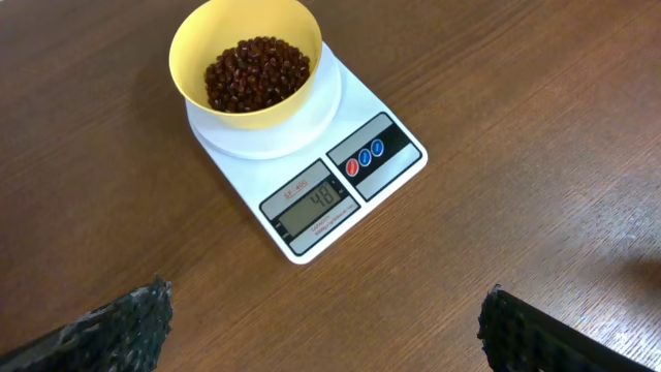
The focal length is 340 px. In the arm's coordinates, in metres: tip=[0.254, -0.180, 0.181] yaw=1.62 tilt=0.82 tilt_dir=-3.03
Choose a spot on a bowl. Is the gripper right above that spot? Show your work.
Bowl: at (187, 52)
Spot straight below the gripper: (344, 310)
Gap right in the picture ≈ -0.125 m
Gap up in the picture ≈ 0.196 m
Picture right, in the arm's axes = (cos(yaw), sin(yaw)) = (cos(1.62), sin(1.62)) = (-0.049, 0.999)
Picture up, in the arm's axes = (-sin(yaw), cos(yaw)) = (-0.999, -0.049)
Move = gap right × picture right + gap up × picture up = -0.125 × (-0.049, 0.999) + 0.196 × (-0.999, -0.049) = (-0.190, -0.134) m
Goal = tip + move = (0.254, -0.180) + (-0.190, -0.134) = (0.064, -0.314) m
Length of the move = √((-0.190)² + (-0.134)²) = 0.232 m
Lined up (within 0.02 m)? 0.232 ≥ 0.02, so no
